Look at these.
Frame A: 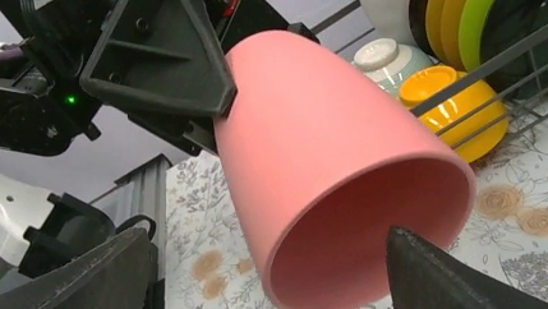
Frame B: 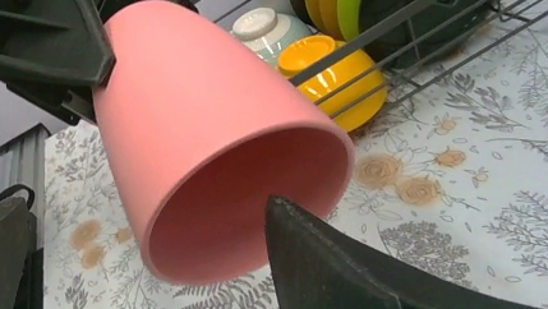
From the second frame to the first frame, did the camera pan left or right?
Left
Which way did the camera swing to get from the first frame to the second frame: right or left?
Right
